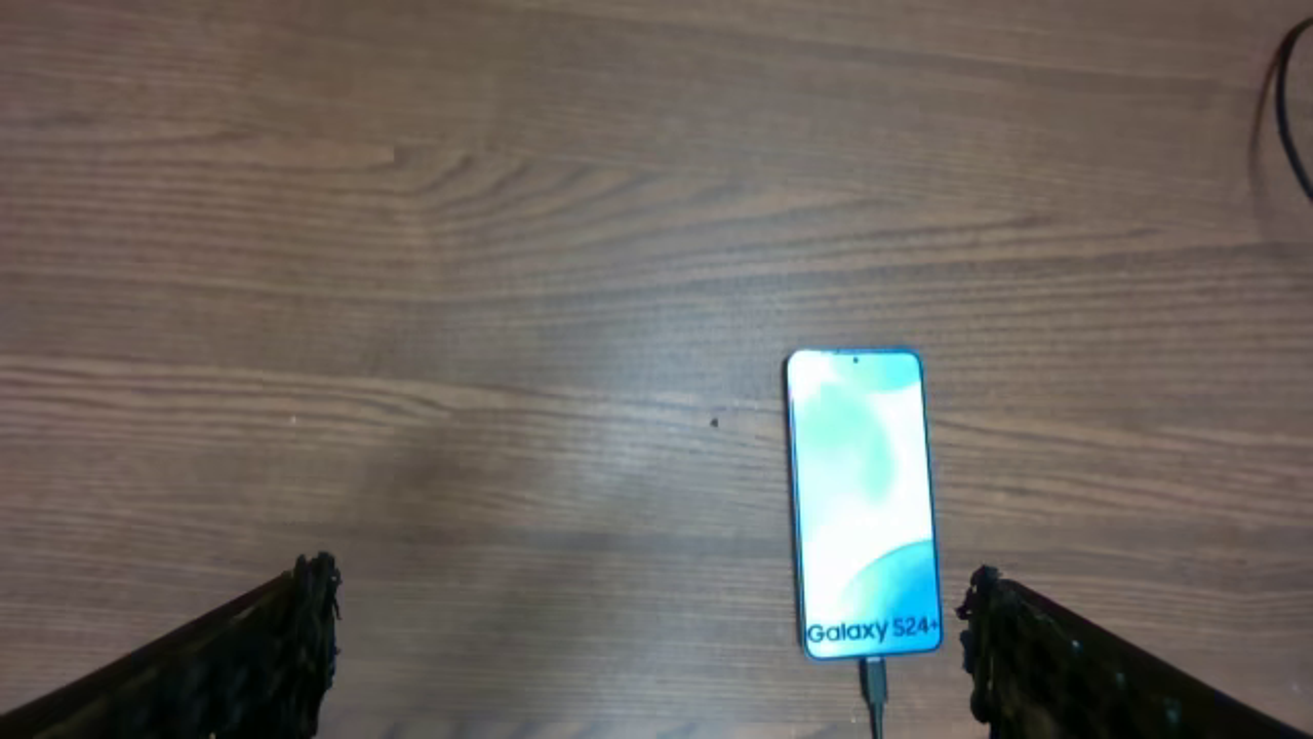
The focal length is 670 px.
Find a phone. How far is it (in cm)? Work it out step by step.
Position in the image: (858, 438)
Endpoints: (851, 350), (873, 655)
Apparent span = √((873 - 851)² + (655 - 350)²) = 306 px
Real span ≈ 15.7 cm
Distance from the camera = focal length × real span / apparent span = 670 × 15.7 / 306 = 34.4 cm
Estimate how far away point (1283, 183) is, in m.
0.410
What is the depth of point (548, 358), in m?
0.344
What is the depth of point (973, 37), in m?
0.398
